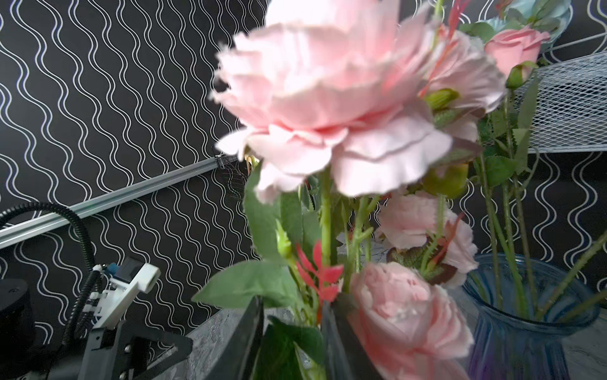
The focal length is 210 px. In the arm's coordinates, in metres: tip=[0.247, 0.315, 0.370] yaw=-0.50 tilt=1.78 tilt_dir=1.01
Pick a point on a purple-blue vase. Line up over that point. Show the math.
Purple-blue vase: pixel (517, 351)
Going straight down, the gripper lands at: (296, 307)
Offset right in the picture ≈ 0.195 m
Offset up in the picture ≈ 0.106 m, after correcting for the viewing angle (in raw pixels, the point is below the landing spot)
Picture right, in the arm's axes = (cos(yaw), sin(yaw)) = (cos(-0.50), sin(-0.50)) = (0.878, -0.479)
Picture up, in the arm's axes = (-sin(yaw), cos(yaw)) = (0.479, 0.878)
Move = offset right × picture right + offset up × picture up = 0.195 × (0.878, -0.479) + 0.106 × (0.479, 0.878) = (0.222, 0.000) m
New position = tip + move = (0.247, 0.315) + (0.222, 0.000) = (0.469, 0.315) m
Distance to move = √(0.222² + 0.000²) = 0.222 m
Lined up to begin with (within 0.02 m)? 0.222 ≥ 0.02, so no
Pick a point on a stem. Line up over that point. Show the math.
Stem: pixel (542, 312)
Going straight down, the gripper lands at: (296, 307)
Offset right in the picture ≈ 0.227 m
Offset up in the picture ≈ 0.112 m, after correcting for the viewing angle (in raw pixels, the point is below the landing spot)
Picture right, in the arm's axes = (cos(yaw), sin(yaw)) = (cos(-0.50), sin(-0.50)) = (0.878, -0.479)
Picture up, in the arm's axes = (-sin(yaw), cos(yaw)) = (0.479, 0.878)
Move = offset right × picture right + offset up × picture up = 0.227 × (0.878, -0.479) + 0.112 × (0.479, 0.878) = (0.253, -0.010) m
New position = tip + move = (0.247, 0.315) + (0.253, -0.010) = (0.500, 0.305) m
Distance to move = √(0.253² + (-0.010)²) = 0.253 m
Lined up to begin with (within 0.02 m)? 0.253 ≥ 0.02, so no
